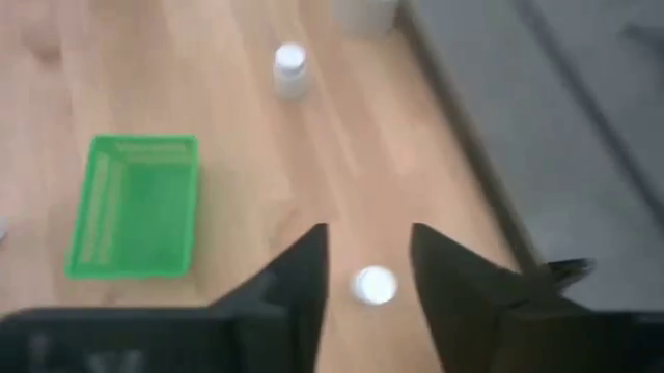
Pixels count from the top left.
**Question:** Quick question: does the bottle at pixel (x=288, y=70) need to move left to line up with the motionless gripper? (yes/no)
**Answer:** no

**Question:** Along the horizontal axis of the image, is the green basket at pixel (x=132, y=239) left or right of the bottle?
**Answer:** left

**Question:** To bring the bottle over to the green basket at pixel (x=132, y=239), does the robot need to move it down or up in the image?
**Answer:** down

